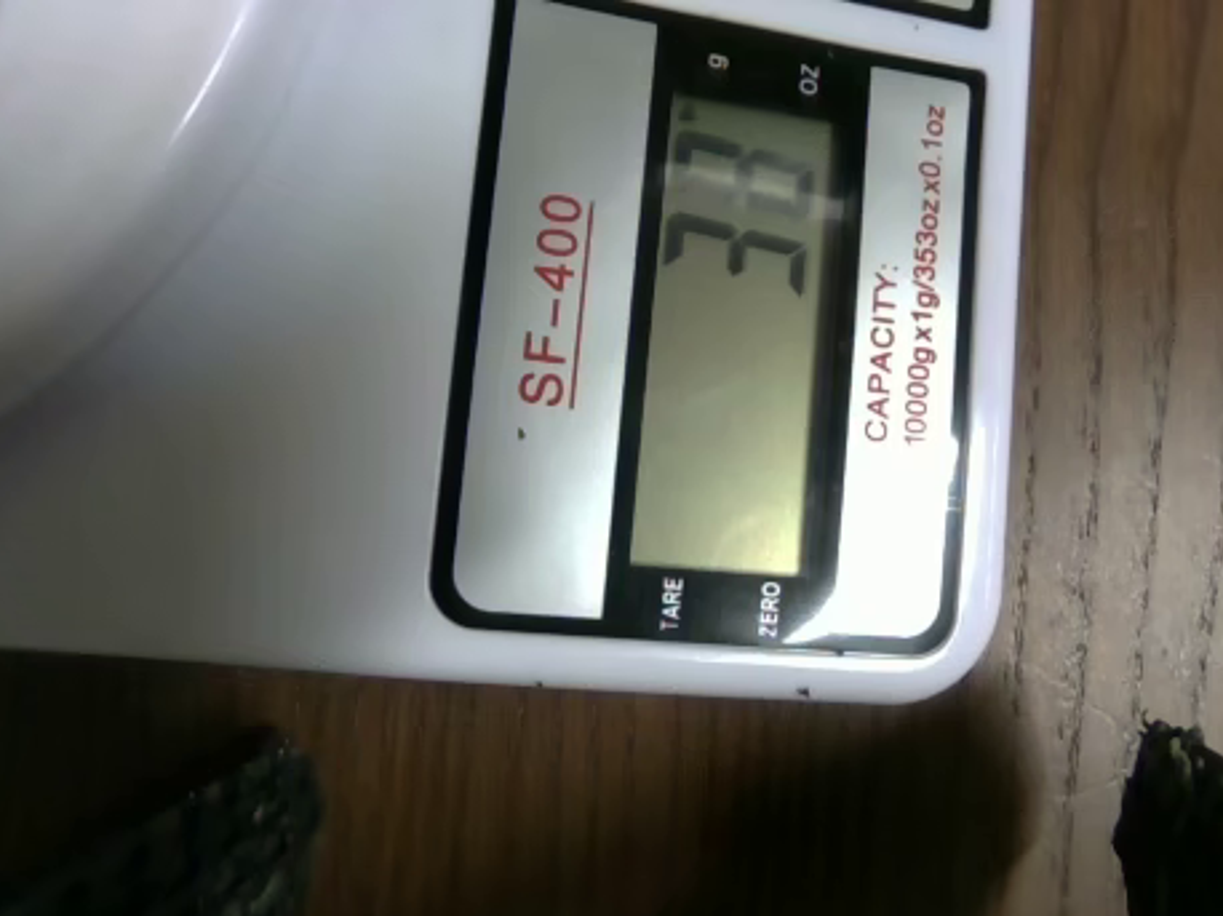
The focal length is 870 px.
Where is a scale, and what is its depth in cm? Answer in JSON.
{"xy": [457, 359], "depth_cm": 9.0}
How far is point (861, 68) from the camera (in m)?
0.101
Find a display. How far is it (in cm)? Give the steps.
Pixel: (749, 185)
Opposite edges: (717, 569), (759, 109)
Apparent span = sqrt((759 - 717)^2 + (569 - 109)^2) = 462 px
Actual span ≈ 5.2 cm
Distance = focal length * actual span / apparent span = 870 * 5.2 / 462 = 9.8 cm
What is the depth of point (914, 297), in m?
0.100
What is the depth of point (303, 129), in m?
0.088
